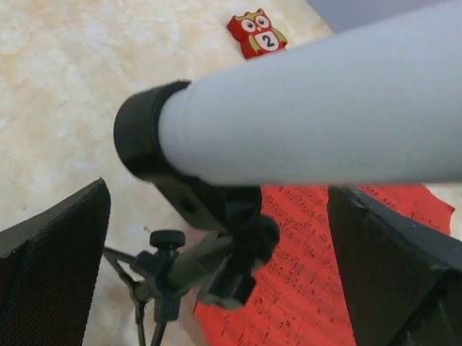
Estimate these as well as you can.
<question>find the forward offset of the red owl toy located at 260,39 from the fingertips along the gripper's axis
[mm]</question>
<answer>approximately 301 millimeters</answer>
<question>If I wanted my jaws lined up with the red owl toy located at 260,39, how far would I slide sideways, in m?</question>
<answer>right 0.047 meters</answer>
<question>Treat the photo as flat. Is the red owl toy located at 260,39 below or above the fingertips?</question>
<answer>above</answer>
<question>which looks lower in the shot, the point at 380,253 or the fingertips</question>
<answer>the point at 380,253</answer>
